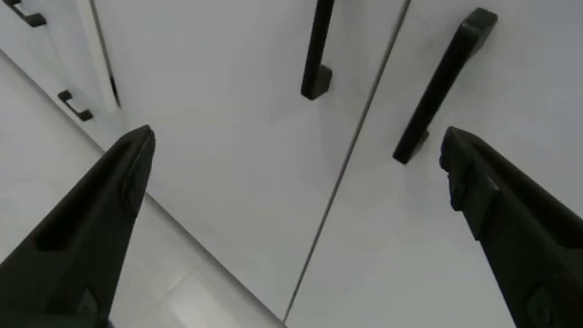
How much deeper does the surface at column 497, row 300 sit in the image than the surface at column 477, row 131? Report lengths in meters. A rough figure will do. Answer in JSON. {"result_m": 0.06}
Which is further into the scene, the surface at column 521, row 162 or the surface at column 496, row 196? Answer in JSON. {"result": "surface at column 521, row 162"}
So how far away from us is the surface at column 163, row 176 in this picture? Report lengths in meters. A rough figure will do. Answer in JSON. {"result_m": 0.64}
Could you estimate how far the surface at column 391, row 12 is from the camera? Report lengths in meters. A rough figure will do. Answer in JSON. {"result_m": 0.21}
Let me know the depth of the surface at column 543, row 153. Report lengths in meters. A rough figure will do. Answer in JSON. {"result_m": 0.20}
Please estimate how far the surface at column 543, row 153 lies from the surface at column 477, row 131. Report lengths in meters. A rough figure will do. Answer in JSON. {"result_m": 0.03}
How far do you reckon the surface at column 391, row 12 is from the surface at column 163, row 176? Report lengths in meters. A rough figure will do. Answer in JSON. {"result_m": 0.52}
